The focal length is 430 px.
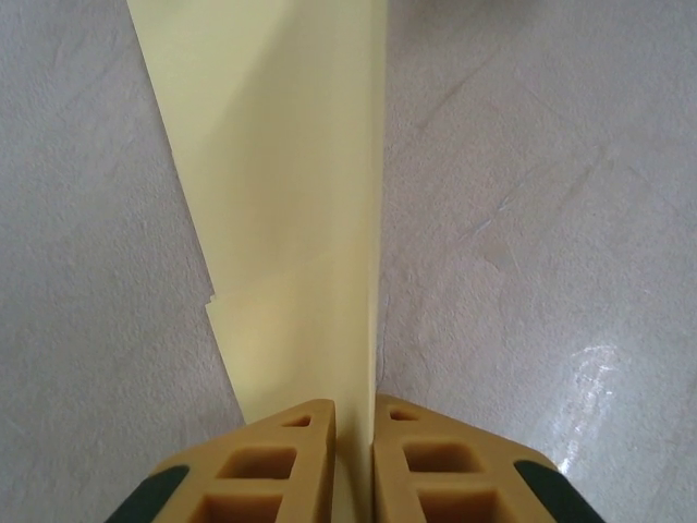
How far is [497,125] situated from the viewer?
0.401ft

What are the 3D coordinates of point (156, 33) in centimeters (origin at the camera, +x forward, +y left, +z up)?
(12.8, 5.7, 6.9)

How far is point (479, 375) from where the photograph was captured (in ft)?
0.34

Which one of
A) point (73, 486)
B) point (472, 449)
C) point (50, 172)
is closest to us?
point (472, 449)

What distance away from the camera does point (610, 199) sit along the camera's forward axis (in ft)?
0.38

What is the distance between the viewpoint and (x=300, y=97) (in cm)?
12.3

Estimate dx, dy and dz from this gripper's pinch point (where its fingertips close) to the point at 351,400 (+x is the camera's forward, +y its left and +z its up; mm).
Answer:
(7, -1, 1)

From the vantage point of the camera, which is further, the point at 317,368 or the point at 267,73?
the point at 267,73

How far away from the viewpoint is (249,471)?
7.3 cm

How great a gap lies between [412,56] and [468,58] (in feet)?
0.06

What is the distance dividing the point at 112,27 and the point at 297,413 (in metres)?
0.13

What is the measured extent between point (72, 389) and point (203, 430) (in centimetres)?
3.4

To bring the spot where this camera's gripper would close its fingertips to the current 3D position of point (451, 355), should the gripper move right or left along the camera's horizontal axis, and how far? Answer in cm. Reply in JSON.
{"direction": "right", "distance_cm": 2.6}

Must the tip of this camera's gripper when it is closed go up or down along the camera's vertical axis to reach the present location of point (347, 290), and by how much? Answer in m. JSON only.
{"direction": "up", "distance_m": 0.026}

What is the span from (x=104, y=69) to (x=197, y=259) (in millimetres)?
68

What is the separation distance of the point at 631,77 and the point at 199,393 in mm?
152

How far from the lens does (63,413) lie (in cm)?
10.0

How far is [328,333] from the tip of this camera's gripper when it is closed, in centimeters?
2.0

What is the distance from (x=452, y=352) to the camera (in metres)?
0.10

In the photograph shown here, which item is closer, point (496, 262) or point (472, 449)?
point (472, 449)

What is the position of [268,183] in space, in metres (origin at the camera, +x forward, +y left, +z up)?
(0.116, 0.021, 0.020)

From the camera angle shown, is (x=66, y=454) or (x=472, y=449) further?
(x=66, y=454)

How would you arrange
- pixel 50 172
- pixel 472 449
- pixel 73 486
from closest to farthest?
pixel 472 449 → pixel 73 486 → pixel 50 172

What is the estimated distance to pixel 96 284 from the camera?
0.354 feet

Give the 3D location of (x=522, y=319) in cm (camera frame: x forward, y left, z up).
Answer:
(10.7, -4.5, -1.5)

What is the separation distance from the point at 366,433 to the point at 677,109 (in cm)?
13.0

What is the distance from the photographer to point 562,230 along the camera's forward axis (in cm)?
11.4
